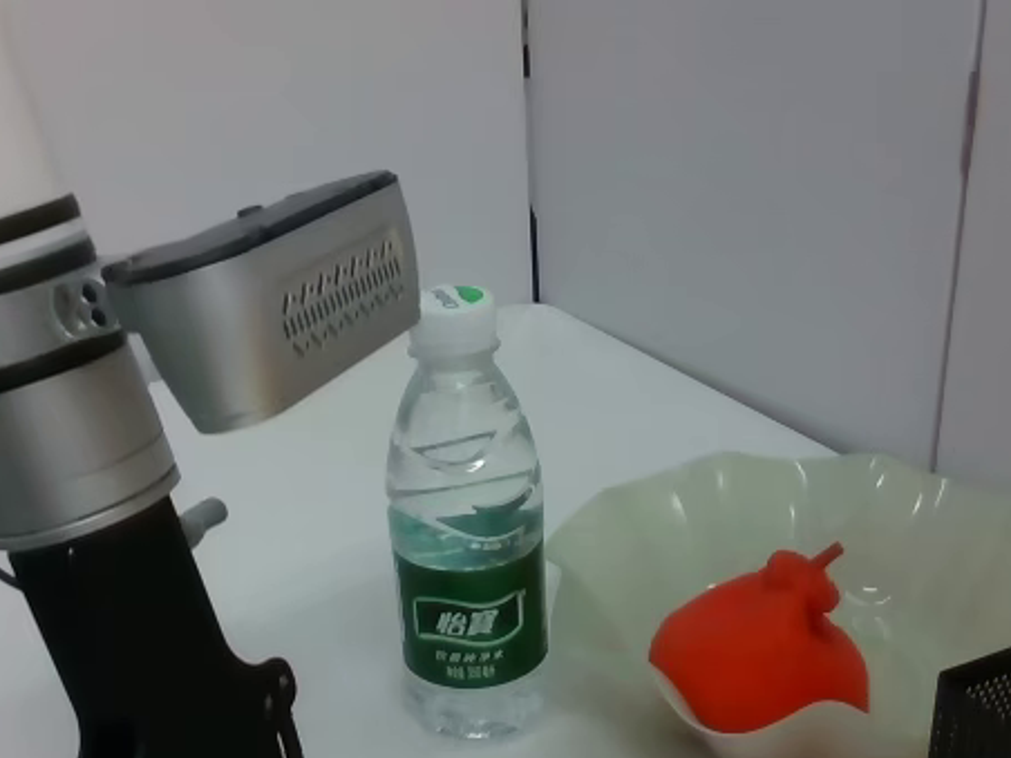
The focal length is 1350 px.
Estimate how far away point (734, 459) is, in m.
0.629
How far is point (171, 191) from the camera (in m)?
0.880
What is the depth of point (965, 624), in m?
0.572
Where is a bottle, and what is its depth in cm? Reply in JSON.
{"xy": [464, 470], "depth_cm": 48.9}
